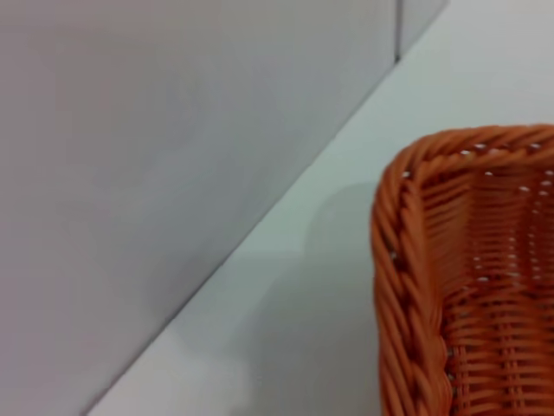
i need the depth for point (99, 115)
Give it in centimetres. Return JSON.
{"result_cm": 16.7}
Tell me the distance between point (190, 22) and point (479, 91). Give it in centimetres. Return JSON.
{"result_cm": 22.9}
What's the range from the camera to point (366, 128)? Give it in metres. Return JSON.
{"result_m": 0.340}
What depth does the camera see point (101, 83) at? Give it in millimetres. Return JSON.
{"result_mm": 160}
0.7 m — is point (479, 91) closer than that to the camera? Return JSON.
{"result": true}
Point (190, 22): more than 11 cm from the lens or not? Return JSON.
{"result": true}
